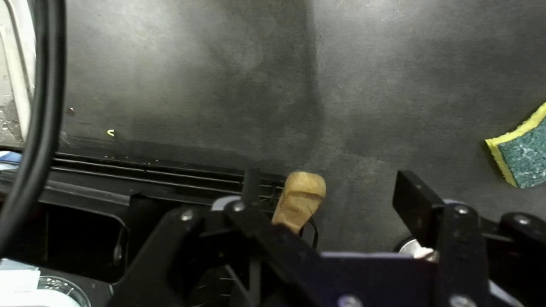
measured depth of the surface at x=268, y=183:
35.4 centimetres.
nearer of the surface at x=125, y=183 and the spatula at pixel x=300, y=196:
The spatula at pixel x=300, y=196.
the surface at x=156, y=31 camera distance:
34.3 centimetres.
deeper of the surface at x=455, y=232 and the surface at x=464, y=152:
The surface at x=464, y=152.
straight-line distance the surface at x=283, y=153 to the spatula at pixel x=300, y=196:
18.8 centimetres.
